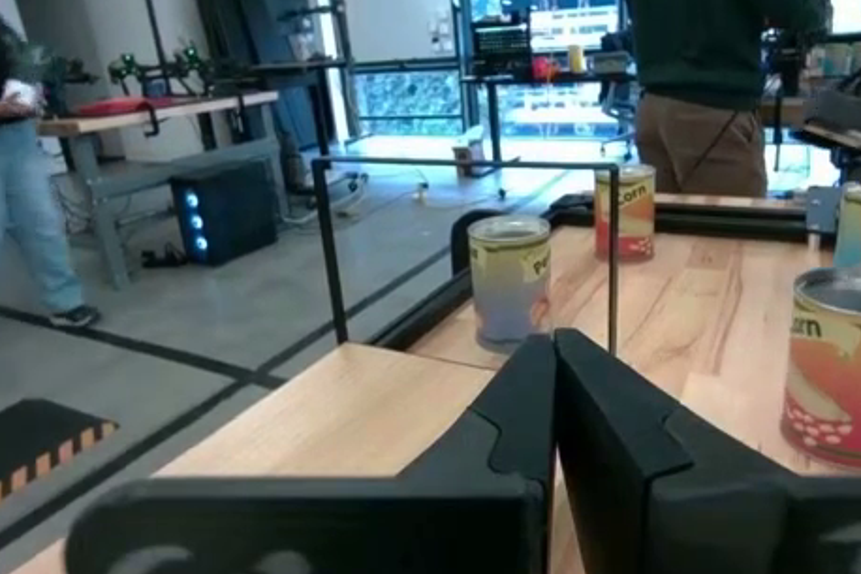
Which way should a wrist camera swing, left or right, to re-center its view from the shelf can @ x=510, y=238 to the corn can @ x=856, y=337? Right.
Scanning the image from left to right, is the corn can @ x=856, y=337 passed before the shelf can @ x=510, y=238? No.
